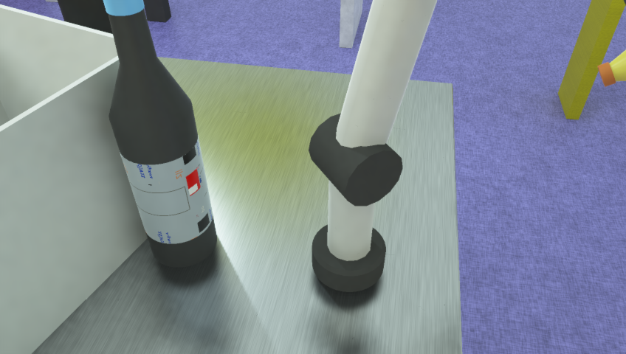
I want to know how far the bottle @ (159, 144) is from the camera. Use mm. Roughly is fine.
460
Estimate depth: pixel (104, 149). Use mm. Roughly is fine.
498
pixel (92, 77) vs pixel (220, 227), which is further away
pixel (220, 227)
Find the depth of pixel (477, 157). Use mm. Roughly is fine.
1751
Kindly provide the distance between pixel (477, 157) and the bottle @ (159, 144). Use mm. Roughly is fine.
1472
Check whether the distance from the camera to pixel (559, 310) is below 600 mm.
no
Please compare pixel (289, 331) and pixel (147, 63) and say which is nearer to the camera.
pixel (147, 63)
